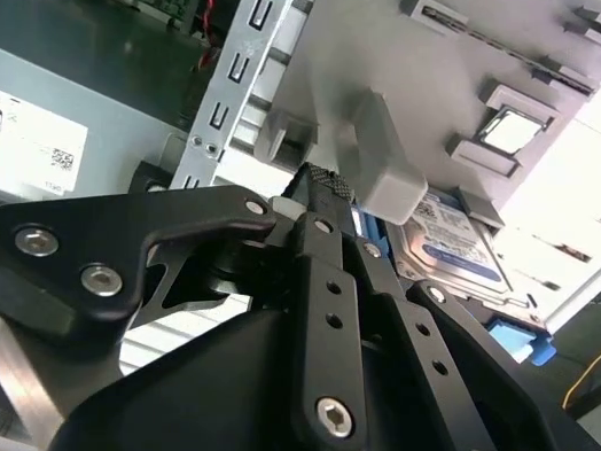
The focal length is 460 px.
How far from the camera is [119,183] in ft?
0.724

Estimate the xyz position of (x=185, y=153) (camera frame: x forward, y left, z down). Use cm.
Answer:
(19.9, 5.1, -3.2)

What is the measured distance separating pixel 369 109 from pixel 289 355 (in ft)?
0.914

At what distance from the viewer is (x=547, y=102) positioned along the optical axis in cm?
34.5

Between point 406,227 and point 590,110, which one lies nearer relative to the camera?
point 406,227

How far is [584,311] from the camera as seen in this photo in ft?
5.098

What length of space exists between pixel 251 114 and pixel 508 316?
0.771ft

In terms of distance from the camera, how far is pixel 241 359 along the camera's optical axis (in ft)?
0.247

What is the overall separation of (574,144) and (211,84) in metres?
0.322

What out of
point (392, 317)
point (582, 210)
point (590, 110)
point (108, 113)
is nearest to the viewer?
point (392, 317)

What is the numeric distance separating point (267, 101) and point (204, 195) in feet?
0.878

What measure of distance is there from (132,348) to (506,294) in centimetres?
40.3

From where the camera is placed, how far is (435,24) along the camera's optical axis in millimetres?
297

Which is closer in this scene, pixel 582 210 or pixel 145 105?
pixel 145 105

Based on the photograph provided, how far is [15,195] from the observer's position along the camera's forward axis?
22.5 cm

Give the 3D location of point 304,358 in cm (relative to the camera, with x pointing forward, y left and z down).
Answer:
(7.1, -0.1, 2.1)

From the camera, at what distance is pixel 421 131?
0.361m

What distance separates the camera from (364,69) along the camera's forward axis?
0.338m

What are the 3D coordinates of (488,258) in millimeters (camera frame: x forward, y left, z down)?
(314, -128, 23)

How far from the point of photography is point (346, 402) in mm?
67

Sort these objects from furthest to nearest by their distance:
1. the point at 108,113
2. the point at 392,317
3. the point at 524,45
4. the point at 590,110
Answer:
the point at 590,110 > the point at 524,45 > the point at 108,113 > the point at 392,317

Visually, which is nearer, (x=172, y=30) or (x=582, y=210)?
(x=172, y=30)

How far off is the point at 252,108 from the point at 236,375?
31.3 centimetres
